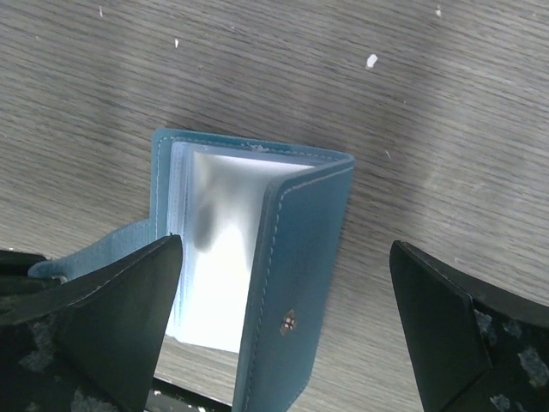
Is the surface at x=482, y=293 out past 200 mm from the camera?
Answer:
no
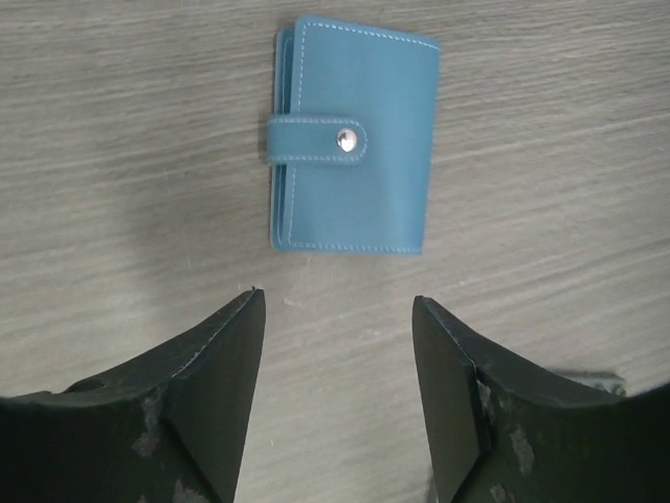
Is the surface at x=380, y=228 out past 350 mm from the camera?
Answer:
no
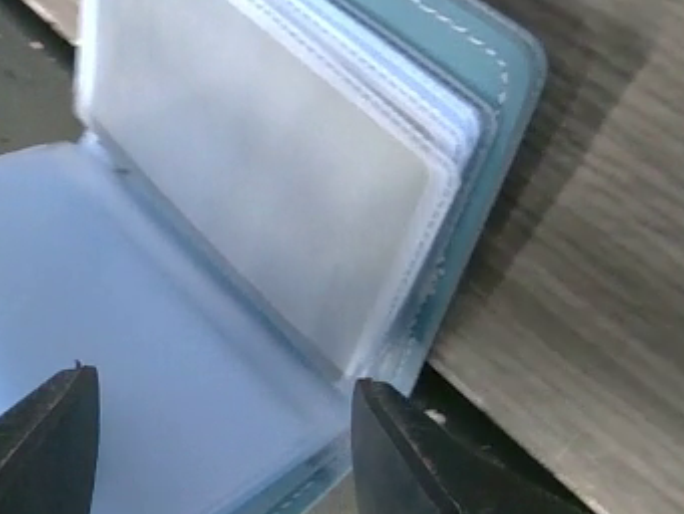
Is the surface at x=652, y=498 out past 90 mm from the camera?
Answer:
yes
